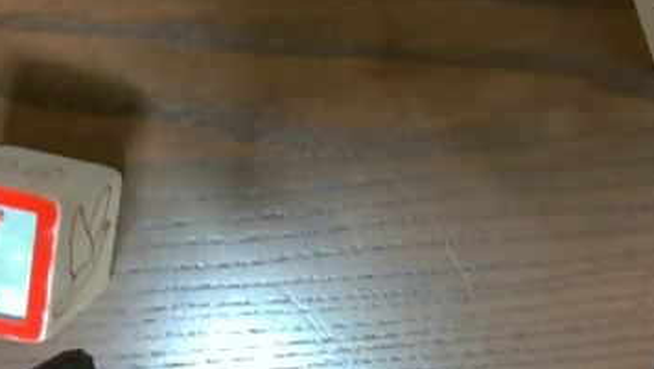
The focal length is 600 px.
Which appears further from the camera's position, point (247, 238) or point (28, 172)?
point (247, 238)

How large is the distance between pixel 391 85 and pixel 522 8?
0.034 meters

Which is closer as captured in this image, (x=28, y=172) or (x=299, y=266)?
(x=28, y=172)

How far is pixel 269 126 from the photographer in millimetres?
138

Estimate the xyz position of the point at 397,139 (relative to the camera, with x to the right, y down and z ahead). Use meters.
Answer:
(0.016, -0.010, 0.137)

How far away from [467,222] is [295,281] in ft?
0.142

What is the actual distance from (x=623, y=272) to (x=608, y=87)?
45mm

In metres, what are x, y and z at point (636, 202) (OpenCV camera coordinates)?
(0.073, 0.004, 0.136)

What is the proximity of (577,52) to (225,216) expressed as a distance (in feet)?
0.293

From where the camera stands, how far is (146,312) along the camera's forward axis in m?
0.149

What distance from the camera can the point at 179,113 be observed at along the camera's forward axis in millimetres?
139

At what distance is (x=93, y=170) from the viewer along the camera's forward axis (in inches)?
5.33

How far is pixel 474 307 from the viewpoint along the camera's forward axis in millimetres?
144

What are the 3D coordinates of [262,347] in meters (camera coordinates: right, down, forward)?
(-0.016, 0.040, 0.149)

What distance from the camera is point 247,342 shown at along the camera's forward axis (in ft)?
0.489

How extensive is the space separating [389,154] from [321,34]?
0.031m

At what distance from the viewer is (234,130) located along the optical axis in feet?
0.456

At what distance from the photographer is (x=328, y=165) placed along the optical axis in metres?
0.139

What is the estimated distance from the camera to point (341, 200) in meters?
0.141

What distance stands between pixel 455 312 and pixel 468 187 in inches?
1.23
